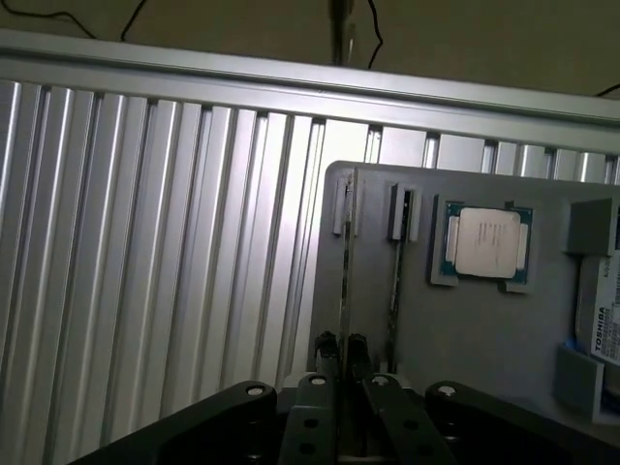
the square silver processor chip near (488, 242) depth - 23.9 cm
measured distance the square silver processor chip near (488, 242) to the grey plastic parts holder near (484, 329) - 5.9 cm
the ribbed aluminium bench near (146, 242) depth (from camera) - 27.0 cm
